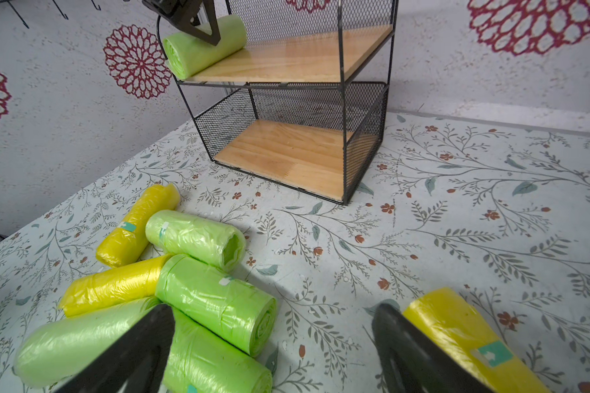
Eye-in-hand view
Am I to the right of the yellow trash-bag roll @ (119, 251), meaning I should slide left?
yes
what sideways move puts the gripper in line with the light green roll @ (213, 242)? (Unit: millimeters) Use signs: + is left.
73
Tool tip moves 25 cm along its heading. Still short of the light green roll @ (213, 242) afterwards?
no
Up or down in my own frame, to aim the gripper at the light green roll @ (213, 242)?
down
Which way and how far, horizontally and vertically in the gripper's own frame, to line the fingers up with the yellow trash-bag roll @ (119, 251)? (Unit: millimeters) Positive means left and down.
216, 117
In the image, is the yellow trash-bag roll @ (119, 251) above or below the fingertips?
above
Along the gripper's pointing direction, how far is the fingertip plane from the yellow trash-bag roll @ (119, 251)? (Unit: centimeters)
17.4
